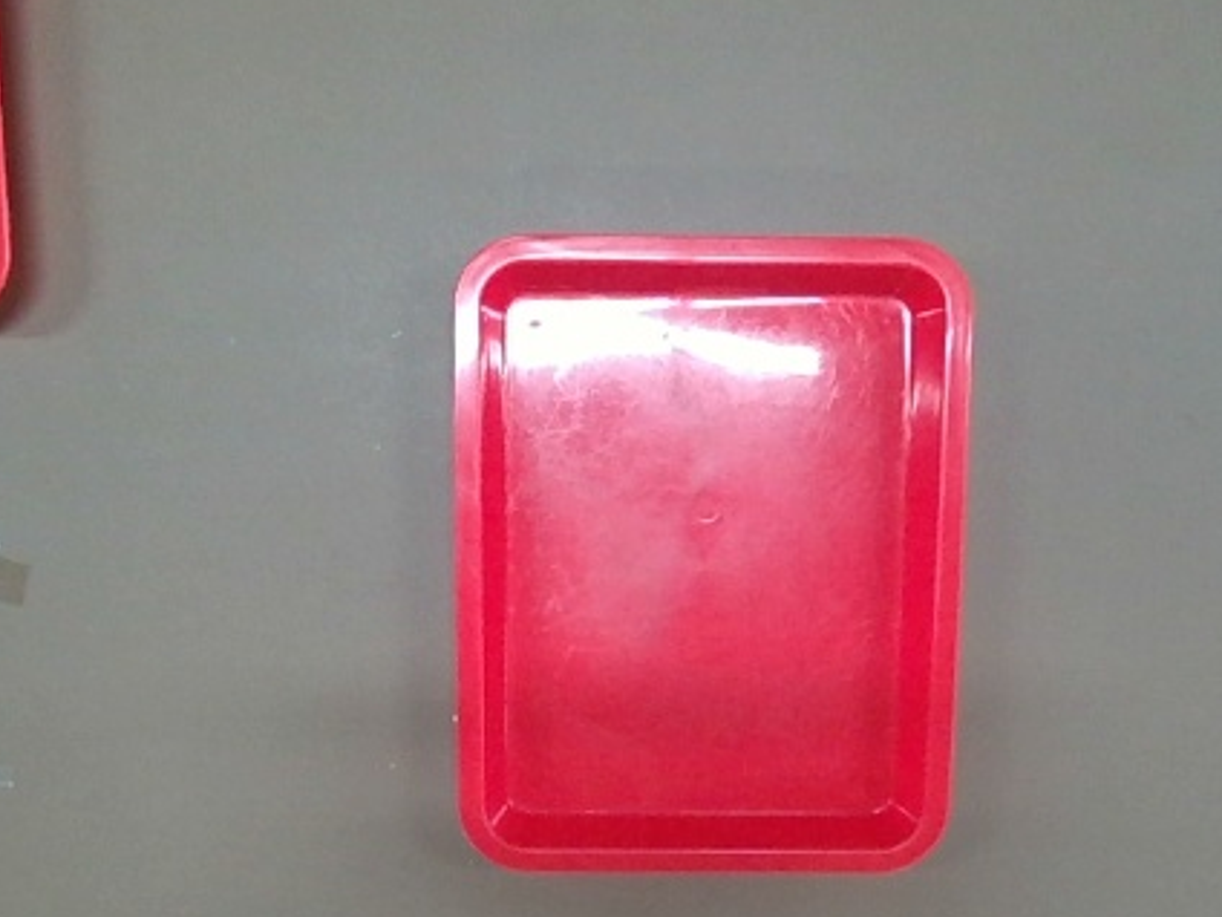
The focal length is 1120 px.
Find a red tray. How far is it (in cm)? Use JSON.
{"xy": [710, 431], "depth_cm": 59.7}
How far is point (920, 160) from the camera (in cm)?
58.0
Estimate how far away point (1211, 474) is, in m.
0.600
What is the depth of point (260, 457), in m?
0.601
